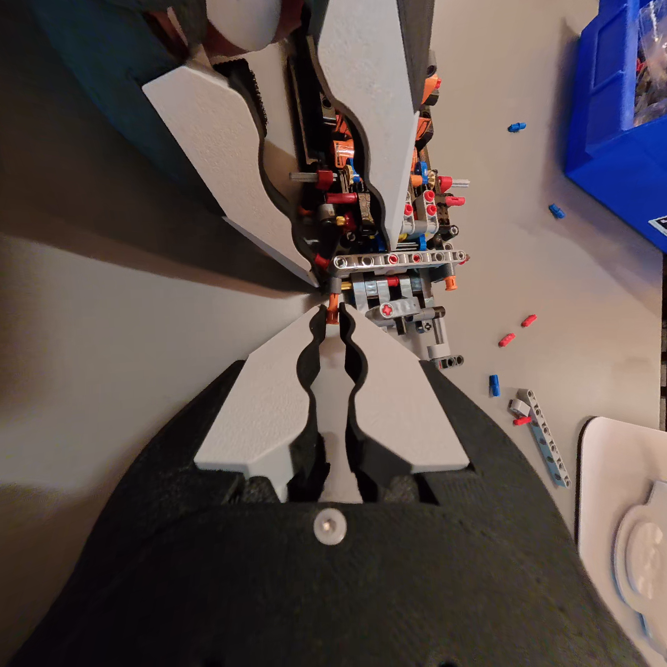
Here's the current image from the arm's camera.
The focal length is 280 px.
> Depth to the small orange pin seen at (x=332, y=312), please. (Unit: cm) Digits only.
14.5
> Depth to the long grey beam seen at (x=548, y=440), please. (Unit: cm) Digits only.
21.7
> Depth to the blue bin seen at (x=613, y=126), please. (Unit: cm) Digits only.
22.4
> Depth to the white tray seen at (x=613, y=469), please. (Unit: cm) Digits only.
25.2
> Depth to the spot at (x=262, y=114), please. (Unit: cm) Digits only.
15.6
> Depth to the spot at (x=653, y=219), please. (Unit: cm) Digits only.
28.8
